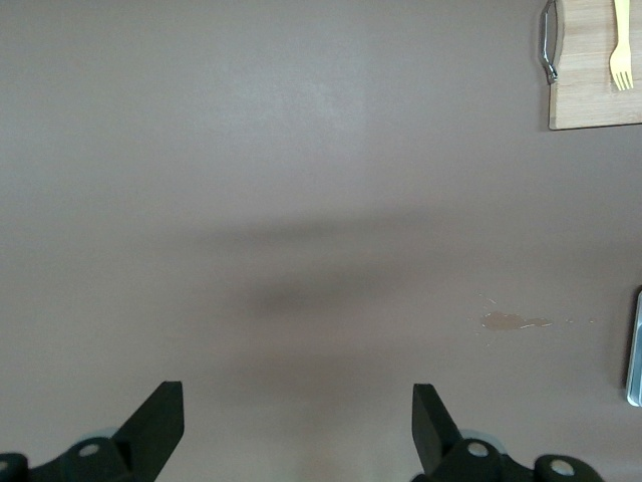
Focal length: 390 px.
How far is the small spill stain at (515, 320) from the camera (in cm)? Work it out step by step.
True span ≈ 10.8 cm
Edge pixels: (482, 320), (550, 320)
Span in the image = 550 - 482 = 68 px
Distance = focal length × true span / span in the image = 390 × 10.8 / 68 = 61.9 cm
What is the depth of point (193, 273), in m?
0.558
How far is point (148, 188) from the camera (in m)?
0.527
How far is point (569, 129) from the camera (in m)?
0.531
